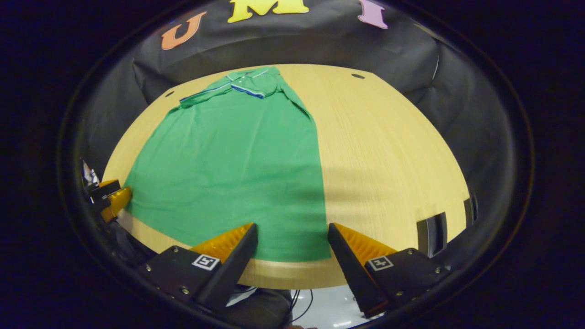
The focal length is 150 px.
Operator: Pick the nearer of the spot at (x=235, y=237) and the spot at (x=371, y=251).
A) the spot at (x=235, y=237)
B) the spot at (x=371, y=251)
Robot: B
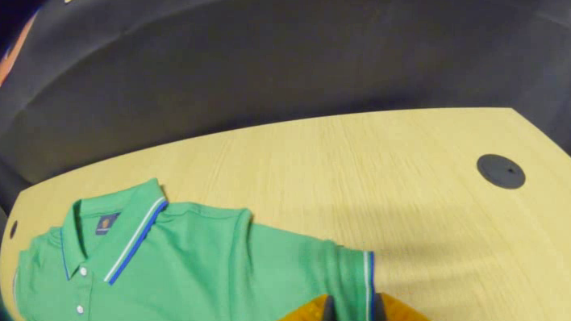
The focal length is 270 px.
Operator: Pick the nearer of the spot at (x=135, y=161) and the spot at (x=541, y=232).
A) the spot at (x=135, y=161)
B) the spot at (x=541, y=232)
Robot: B
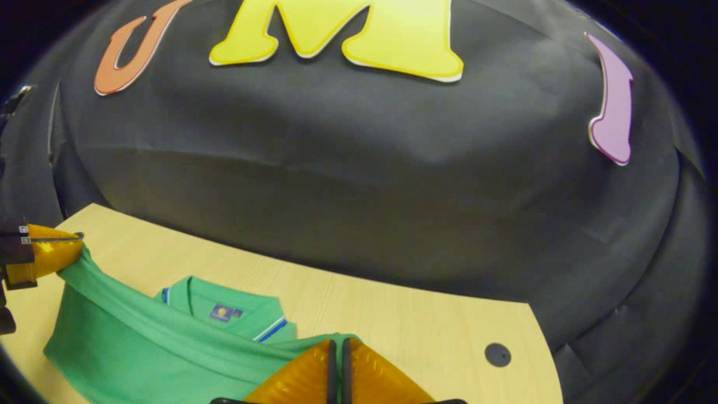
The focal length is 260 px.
Operator: Pick the nearer of the spot at (x=392, y=375) and the spot at (x=488, y=208).
A) the spot at (x=488, y=208)
B) the spot at (x=392, y=375)
Robot: B
